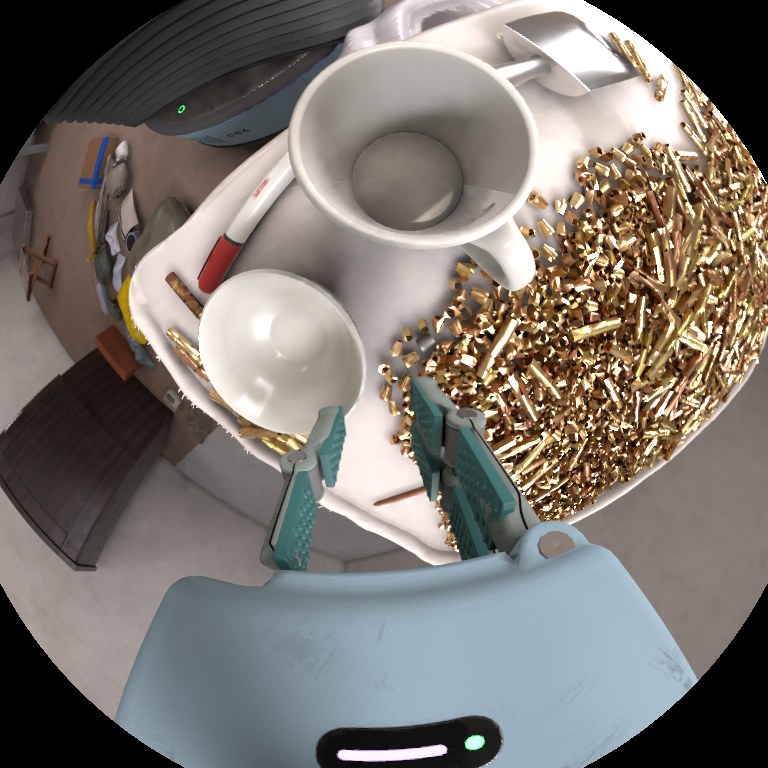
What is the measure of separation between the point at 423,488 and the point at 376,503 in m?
0.07

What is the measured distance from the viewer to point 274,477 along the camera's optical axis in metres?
1.06

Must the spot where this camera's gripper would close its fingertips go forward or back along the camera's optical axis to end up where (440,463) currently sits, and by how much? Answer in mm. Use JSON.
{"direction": "back", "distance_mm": 19}

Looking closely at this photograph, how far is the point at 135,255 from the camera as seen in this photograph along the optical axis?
0.42 meters

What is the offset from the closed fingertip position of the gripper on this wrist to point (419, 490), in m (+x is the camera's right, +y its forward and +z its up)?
(0.044, 0.158, -0.100)

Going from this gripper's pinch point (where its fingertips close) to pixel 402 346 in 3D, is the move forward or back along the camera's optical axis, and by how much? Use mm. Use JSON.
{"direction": "forward", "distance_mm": 58}

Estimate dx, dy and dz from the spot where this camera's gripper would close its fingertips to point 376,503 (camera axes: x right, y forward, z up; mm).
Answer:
(-7, 180, -128)

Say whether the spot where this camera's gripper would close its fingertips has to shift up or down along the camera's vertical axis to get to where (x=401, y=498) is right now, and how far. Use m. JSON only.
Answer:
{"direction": "down", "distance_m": 0.114}

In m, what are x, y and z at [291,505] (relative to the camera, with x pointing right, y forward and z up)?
(-0.027, 0.068, -0.036)

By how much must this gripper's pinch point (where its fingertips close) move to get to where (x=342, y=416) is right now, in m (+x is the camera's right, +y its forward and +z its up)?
(-0.020, 0.012, 0.007)

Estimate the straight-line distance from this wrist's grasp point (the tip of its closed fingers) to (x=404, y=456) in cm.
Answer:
14.5

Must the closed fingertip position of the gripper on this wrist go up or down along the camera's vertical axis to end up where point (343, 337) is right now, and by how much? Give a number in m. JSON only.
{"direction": "up", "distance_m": 0.055}

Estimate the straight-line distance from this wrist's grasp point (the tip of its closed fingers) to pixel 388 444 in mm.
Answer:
130

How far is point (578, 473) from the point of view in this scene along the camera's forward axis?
0.24 metres

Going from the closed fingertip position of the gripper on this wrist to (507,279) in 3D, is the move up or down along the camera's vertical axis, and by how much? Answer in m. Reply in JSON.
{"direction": "up", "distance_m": 0.067}

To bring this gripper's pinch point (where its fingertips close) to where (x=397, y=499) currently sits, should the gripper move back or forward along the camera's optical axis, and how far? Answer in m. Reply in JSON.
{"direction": "forward", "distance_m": 0.168}

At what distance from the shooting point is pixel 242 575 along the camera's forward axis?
1.07 m

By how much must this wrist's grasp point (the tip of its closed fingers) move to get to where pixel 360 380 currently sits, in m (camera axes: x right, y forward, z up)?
(-0.011, 0.022, 0.027)
